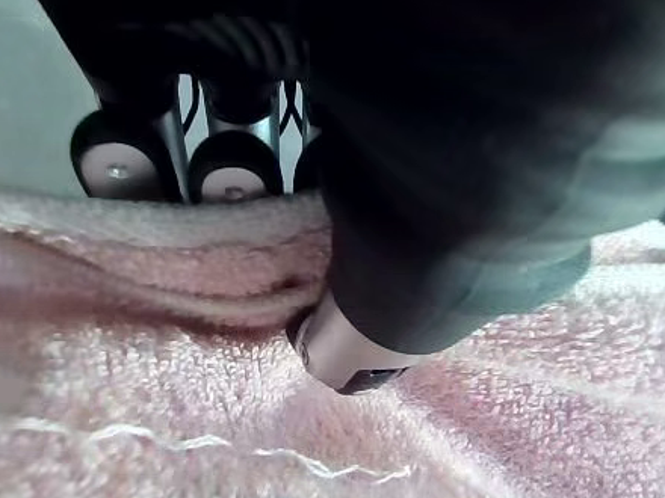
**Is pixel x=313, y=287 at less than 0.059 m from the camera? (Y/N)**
N

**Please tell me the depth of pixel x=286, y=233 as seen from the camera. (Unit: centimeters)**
11.4 cm

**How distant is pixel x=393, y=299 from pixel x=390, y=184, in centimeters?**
2.4 cm

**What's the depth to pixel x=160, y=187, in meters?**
0.113 m

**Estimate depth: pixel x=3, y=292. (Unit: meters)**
0.129 m

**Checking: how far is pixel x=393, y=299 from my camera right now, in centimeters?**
8.0 cm

